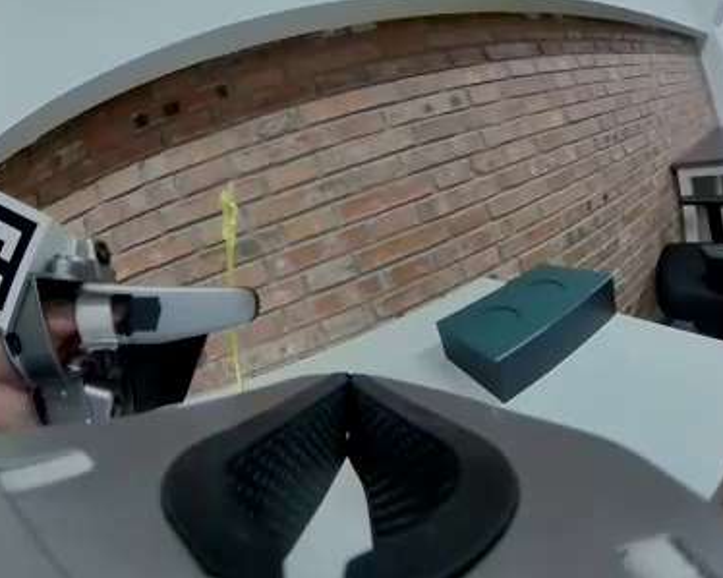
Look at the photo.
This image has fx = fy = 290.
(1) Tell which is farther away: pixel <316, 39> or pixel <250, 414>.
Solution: pixel <316, 39>
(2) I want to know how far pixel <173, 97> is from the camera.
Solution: roughly 18.4 in
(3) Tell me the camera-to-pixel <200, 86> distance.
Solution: roughly 18.7 in
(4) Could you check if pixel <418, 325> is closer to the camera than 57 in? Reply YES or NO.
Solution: YES
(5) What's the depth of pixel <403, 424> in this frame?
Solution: roughly 3.3 in
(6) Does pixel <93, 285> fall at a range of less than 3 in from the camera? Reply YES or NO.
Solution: NO
